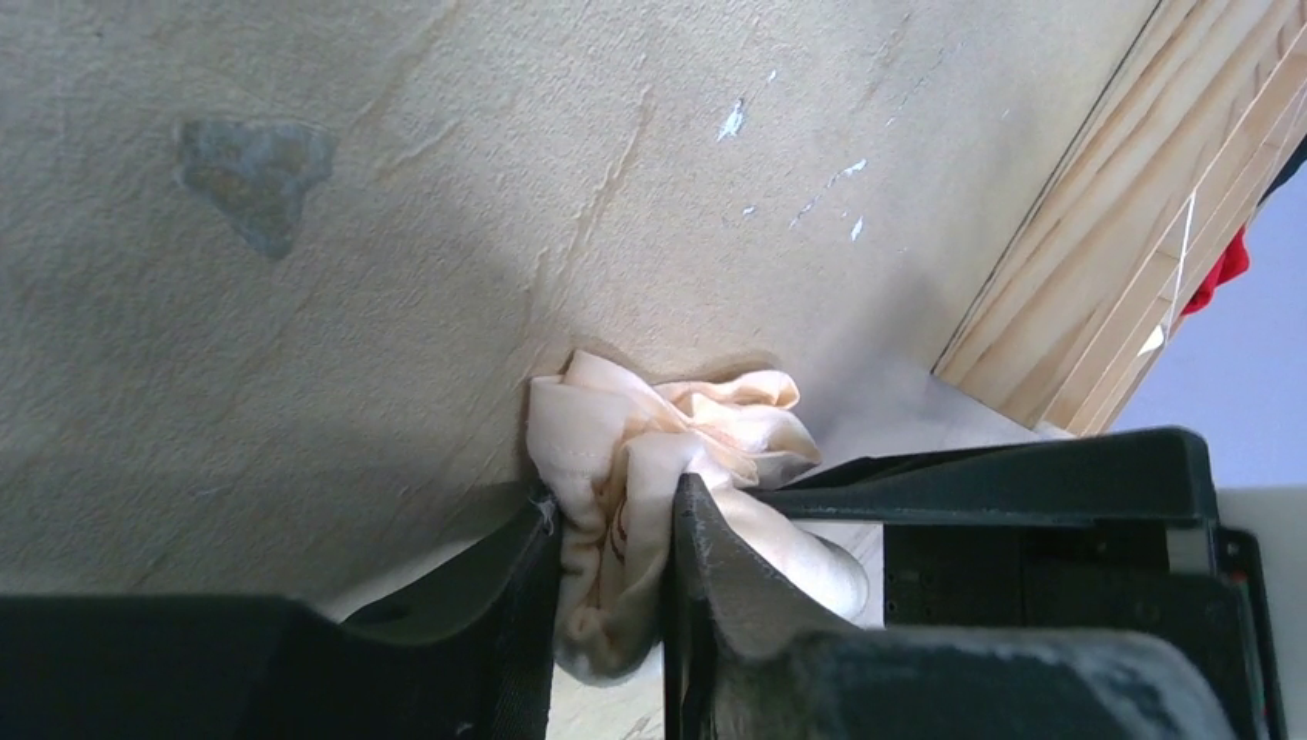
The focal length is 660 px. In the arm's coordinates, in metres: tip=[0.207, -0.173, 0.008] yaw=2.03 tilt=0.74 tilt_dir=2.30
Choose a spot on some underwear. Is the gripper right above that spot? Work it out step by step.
Underwear: pixel (666, 433)
Going straight down, the gripper lands at: (628, 488)
Error right in the image ~ 0.010 m
Error up in the image ~ 0.011 m
Image right, in the arm's axes = (cos(yaw), sin(yaw)) = (cos(2.03), sin(2.03)) = (-0.443, 0.896)
Image up, in the arm's axes = (-sin(yaw), cos(yaw)) = (-0.896, -0.443)
Move = error right * image right + error up * image up = 0.010 * (-0.443, 0.896) + 0.011 * (-0.896, -0.443) = (-0.014, 0.004) m
Target = tip + move = (0.207, -0.173) + (-0.014, 0.004) = (0.193, -0.169) m
Distance to move = sqrt((-0.014)**2 + 0.004**2) = 0.015 m
Lined up (within 0.02 m)? 0.015 < 0.02, so yes
